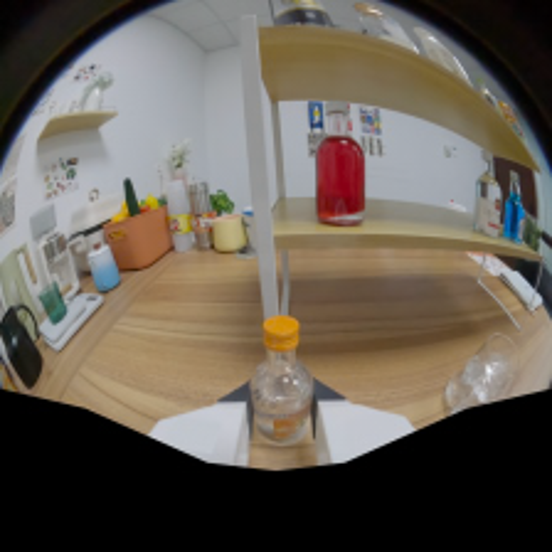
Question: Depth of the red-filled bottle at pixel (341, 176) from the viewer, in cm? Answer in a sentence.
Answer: Its depth is about 13.1 centimeters.

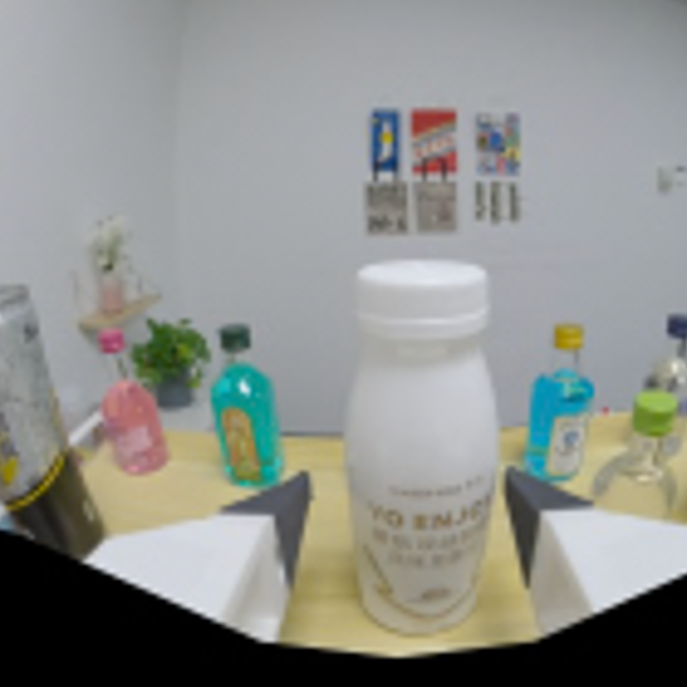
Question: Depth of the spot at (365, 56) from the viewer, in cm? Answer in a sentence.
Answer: Its depth is about 162.3 centimeters.

